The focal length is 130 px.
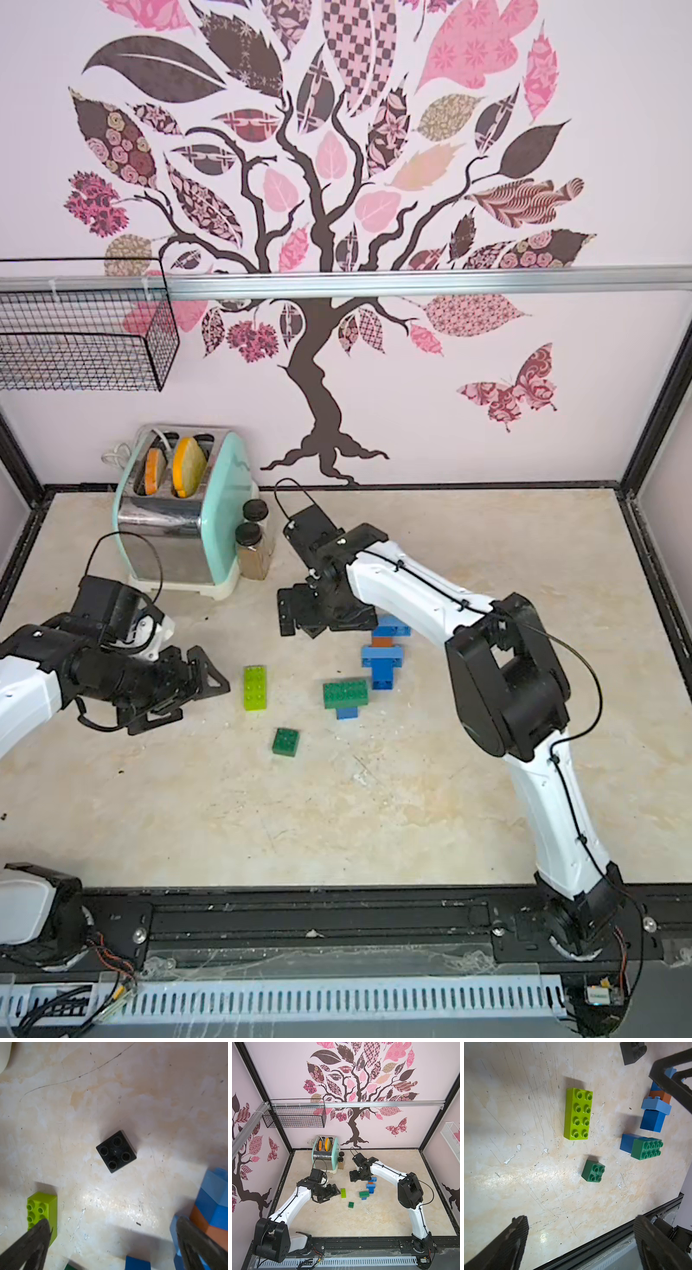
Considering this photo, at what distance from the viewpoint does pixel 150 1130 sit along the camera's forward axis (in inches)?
5.48

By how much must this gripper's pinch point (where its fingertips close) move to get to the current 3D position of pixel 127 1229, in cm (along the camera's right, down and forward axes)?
(1.8, 4.1, 7.2)

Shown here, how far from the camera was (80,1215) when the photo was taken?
0.179 m

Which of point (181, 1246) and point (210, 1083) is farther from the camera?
point (210, 1083)

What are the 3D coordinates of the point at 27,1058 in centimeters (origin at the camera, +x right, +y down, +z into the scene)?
(-10.4, -10.9, 14.8)

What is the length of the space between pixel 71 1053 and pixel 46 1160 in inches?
4.91

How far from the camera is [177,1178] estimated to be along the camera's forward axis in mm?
144

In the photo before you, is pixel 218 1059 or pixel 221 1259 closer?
pixel 221 1259

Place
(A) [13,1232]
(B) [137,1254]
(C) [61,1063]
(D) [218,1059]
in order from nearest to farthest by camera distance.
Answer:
(D) [218,1059] < (C) [61,1063] < (B) [137,1254] < (A) [13,1232]

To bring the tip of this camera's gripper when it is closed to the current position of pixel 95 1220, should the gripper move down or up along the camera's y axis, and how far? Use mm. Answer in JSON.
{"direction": "down", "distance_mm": 34}

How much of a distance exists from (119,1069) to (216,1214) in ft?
0.517

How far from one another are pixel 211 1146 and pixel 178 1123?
0.129 feet

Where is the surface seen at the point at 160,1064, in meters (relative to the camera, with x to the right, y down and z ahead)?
(0.046, -0.085, 0.125)

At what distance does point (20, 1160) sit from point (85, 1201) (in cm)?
10.7

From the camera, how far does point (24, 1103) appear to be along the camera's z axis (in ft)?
0.527

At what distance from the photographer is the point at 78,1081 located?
14.3 cm

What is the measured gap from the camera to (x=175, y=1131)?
0.443 ft

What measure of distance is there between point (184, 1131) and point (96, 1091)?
10.4 centimetres

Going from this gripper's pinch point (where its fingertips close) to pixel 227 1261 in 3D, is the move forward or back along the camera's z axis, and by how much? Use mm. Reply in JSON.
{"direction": "back", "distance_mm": 35}

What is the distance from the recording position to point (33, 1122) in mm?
164

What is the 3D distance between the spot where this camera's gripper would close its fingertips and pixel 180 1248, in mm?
49

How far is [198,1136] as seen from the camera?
132 mm

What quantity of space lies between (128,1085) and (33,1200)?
174 millimetres

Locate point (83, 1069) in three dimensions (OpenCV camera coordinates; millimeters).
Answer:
(-35, -90, 139)

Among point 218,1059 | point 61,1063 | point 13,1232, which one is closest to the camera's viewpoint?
point 218,1059

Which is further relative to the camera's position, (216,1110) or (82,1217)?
(82,1217)

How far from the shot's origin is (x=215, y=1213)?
0.371ft
